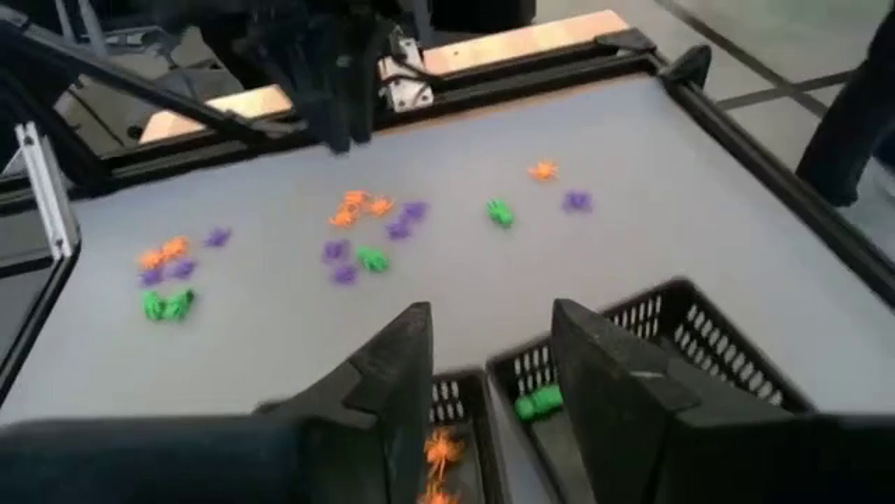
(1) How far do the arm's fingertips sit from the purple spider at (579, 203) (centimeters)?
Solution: Around 36.5 cm
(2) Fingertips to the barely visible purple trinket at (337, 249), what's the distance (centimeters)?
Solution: Around 36.5 cm
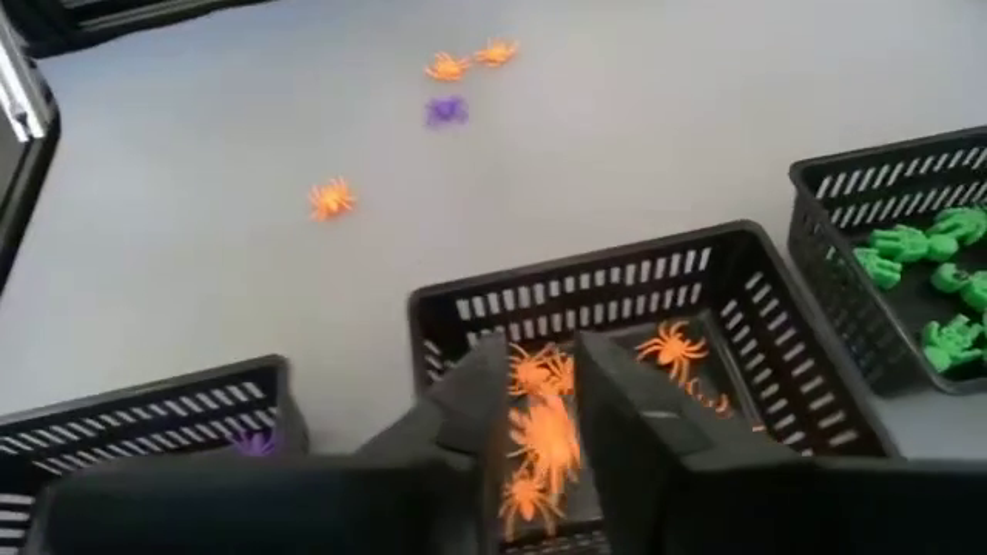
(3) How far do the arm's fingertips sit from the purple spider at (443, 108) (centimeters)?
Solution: Around 29.0 cm
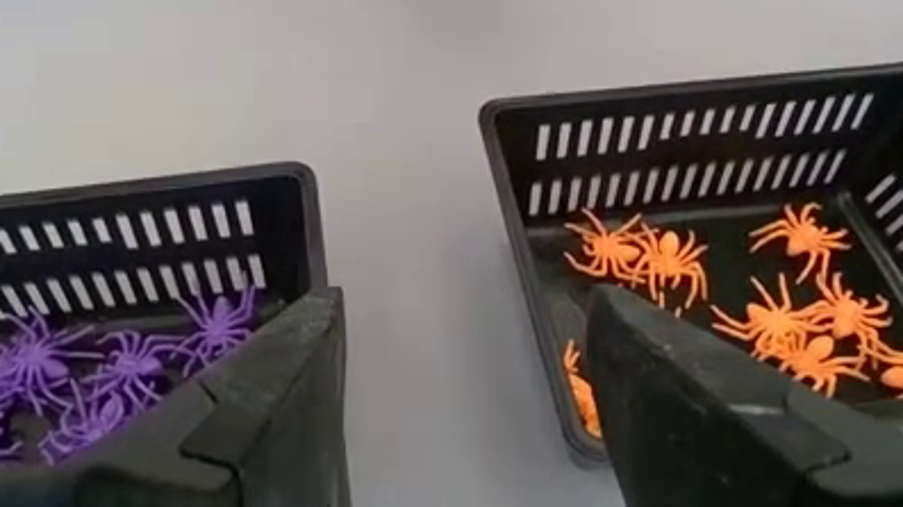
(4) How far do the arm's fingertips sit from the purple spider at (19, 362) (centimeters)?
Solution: Around 17.6 cm
